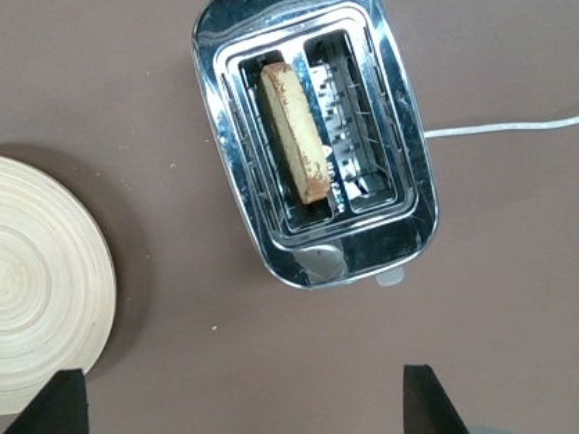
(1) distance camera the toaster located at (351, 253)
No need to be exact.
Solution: About 43 cm.
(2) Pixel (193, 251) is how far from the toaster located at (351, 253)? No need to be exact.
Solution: approx 25 cm
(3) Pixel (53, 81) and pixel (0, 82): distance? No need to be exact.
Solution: Looks like 6 cm.
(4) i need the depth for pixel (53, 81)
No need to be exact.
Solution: Roughly 58 cm.
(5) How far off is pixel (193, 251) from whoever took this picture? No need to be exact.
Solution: It's about 62 cm away.
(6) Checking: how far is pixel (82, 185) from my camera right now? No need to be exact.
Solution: The depth is 60 cm.
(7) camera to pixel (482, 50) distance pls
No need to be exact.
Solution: About 56 cm from the camera.
